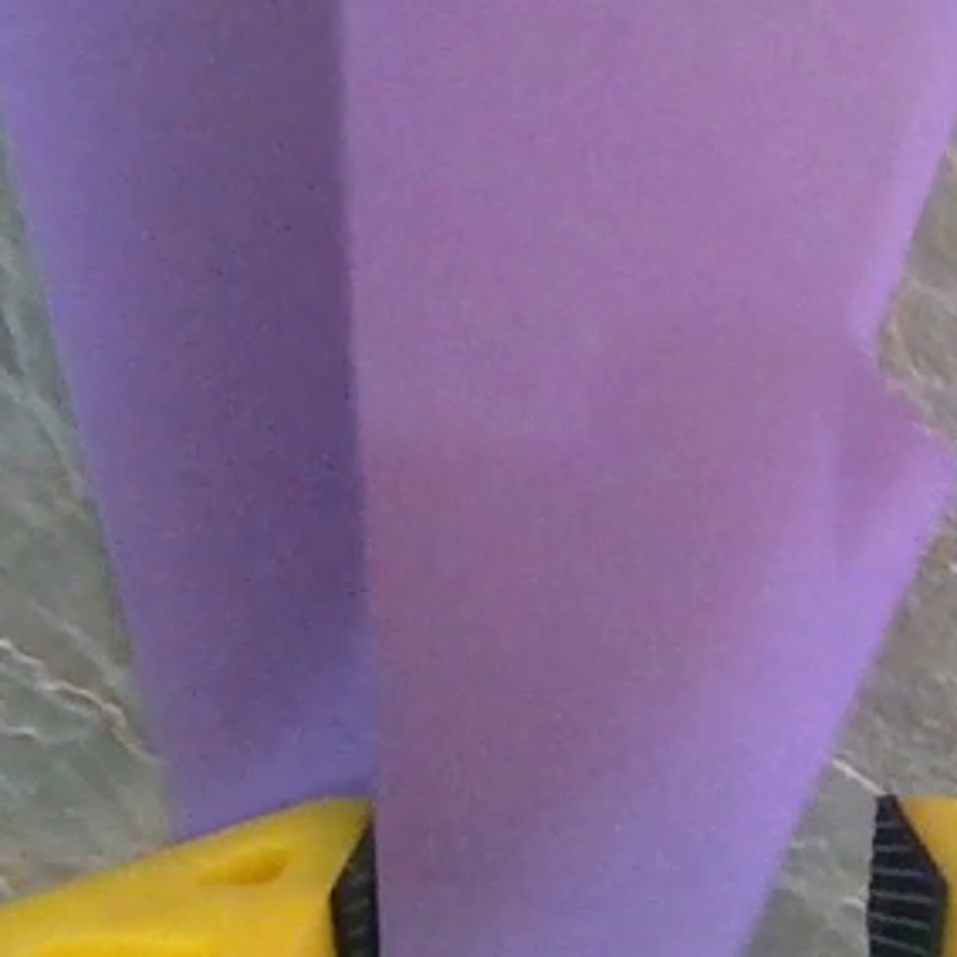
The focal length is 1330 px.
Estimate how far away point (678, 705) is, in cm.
11.8
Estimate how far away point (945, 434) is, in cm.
15.1
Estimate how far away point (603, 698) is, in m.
0.12
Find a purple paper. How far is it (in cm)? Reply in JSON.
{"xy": [160, 38], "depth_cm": 12.7}
